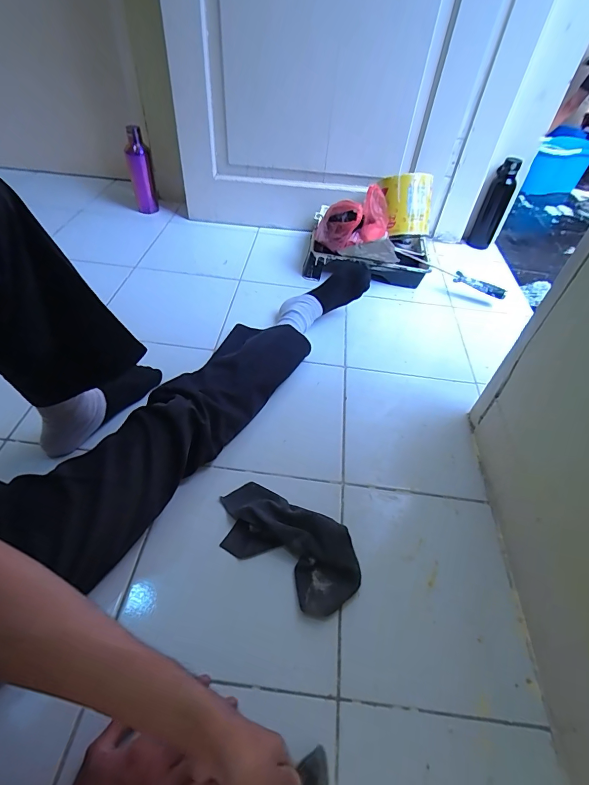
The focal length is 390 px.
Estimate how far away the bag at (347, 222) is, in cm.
100.8
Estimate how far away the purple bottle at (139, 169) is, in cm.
123.7
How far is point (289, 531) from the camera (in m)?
0.566
